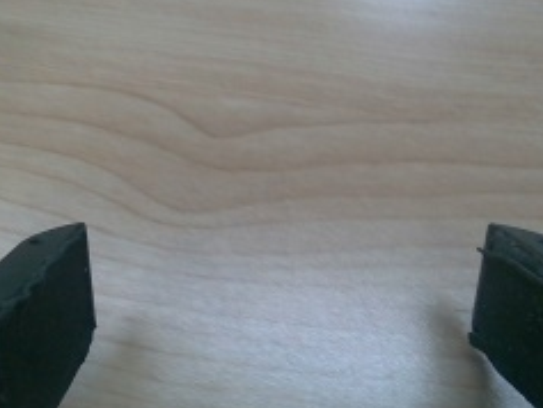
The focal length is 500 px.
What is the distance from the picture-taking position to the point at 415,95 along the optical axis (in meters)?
0.147

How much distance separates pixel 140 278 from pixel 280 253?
34mm

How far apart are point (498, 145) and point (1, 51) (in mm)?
154

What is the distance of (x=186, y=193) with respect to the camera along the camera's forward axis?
129mm

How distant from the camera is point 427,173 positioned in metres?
0.132

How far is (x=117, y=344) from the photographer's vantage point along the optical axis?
109 millimetres

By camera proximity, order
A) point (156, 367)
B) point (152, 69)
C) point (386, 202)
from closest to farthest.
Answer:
point (156, 367) < point (386, 202) < point (152, 69)

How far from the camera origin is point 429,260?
0.120m

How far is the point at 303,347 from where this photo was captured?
4.28 inches

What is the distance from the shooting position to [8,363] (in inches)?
2.41

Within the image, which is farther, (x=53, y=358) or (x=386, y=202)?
(x=386, y=202)

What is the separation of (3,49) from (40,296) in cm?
12.2

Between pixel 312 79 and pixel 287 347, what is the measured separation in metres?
0.080

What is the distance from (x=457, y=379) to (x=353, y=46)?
0.100m

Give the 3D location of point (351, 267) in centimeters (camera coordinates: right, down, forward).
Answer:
(1.9, 1.5, 11.9)

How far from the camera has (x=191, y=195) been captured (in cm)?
12.9

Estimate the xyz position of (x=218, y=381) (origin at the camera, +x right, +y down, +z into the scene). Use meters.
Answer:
(-0.011, 0.038, 0.105)

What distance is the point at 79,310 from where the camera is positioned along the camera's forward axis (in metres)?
0.082

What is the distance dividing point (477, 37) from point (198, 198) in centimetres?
10.1

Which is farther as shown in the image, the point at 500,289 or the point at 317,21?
the point at 317,21

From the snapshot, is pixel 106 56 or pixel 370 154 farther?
pixel 106 56

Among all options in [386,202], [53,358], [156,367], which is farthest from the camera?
[386,202]

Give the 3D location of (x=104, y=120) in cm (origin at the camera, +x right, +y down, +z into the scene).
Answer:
(-4.9, -2.4, 14.3)
